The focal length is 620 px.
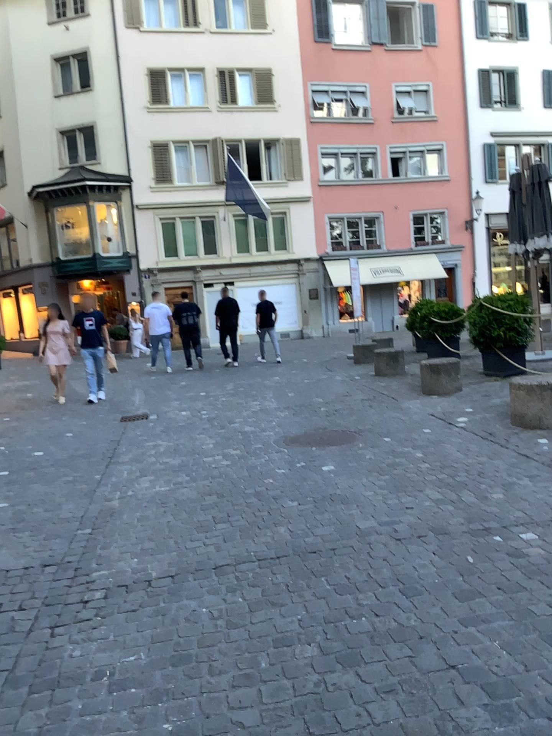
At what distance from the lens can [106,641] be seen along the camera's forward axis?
8.12 ft

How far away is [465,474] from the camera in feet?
13.7

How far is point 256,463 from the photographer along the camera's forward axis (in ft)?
16.3

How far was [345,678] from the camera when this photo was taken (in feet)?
6.76

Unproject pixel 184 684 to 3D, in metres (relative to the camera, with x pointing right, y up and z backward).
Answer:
(-0.31, -1.12, -2.13)

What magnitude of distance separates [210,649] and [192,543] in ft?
3.64

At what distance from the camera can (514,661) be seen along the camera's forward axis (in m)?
2.08

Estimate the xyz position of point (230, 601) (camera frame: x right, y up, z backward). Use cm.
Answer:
(-20, -105, -269)

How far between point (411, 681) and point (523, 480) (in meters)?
2.29

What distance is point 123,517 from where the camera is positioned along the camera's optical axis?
3.98 m

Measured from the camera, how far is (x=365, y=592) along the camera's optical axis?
2641mm

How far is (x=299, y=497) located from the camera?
402 cm

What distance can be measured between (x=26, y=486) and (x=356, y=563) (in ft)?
10.1

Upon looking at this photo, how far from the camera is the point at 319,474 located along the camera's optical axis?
449 cm

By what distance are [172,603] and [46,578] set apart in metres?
0.84

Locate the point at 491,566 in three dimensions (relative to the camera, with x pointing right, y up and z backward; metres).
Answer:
(0.98, -0.94, -2.79)
